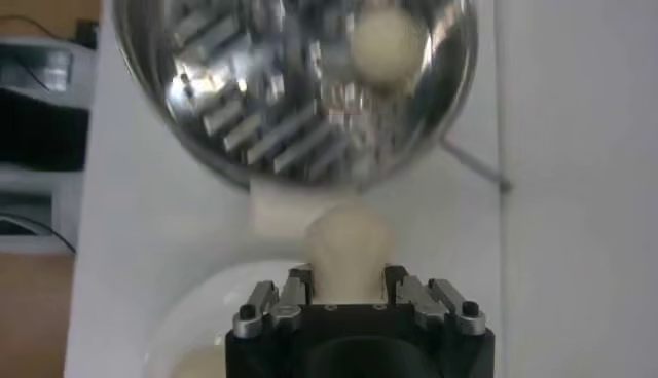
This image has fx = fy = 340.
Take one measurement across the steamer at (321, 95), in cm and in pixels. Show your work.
Real span ≈ 25.1 cm
Endpoints: (148, 95), (466, 95)
Apparent span = 466 − 148 = 318 px
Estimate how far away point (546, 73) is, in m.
0.553
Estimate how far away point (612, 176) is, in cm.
55.6
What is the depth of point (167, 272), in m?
0.431
